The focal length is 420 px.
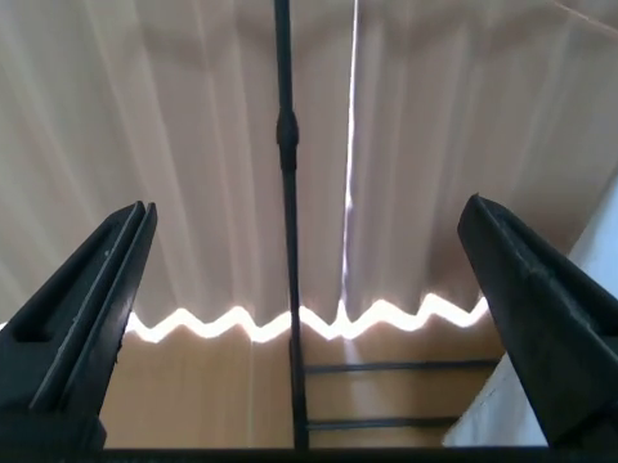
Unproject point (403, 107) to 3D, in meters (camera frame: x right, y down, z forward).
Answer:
(0.202, -0.265, 0.919)

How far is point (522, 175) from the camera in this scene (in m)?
1.043

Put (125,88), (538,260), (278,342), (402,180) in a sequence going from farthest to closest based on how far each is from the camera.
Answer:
(278,342)
(402,180)
(125,88)
(538,260)

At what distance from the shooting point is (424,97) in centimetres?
90.7

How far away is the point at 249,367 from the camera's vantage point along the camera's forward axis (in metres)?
1.282

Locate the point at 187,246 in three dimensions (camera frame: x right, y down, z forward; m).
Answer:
(-0.336, 0.041, 1.147)

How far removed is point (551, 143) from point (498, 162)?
0.116 m

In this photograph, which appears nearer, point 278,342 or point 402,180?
point 402,180

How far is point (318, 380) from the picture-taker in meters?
1.242

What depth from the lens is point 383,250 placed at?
1.197 m

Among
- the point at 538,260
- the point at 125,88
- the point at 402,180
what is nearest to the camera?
the point at 538,260

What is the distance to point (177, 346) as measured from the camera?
4.377ft

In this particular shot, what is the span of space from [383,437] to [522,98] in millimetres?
882

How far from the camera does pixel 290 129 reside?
2.118ft

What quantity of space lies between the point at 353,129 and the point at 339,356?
2.327 ft

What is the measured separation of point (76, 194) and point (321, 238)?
24.99 inches

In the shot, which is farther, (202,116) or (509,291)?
(202,116)

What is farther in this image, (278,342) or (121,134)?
(278,342)

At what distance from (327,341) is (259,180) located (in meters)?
0.601

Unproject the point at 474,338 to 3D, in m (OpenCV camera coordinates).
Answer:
(0.503, 0.329, 1.321)

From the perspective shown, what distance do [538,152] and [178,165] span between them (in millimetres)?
832

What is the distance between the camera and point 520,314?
0.108m

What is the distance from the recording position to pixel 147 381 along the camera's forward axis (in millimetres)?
1239
